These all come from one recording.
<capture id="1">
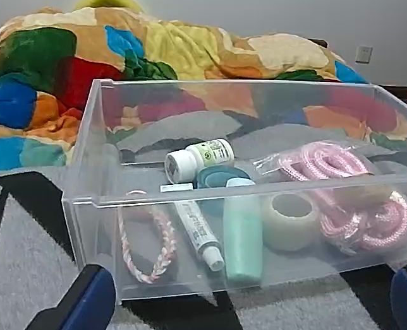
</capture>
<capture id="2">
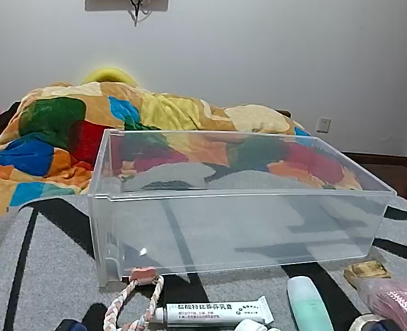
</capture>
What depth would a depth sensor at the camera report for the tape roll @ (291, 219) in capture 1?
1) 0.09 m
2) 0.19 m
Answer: 2)
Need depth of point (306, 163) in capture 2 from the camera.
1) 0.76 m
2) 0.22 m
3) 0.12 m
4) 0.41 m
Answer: 4)
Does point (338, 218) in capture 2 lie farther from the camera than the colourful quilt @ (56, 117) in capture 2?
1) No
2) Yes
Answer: 1)
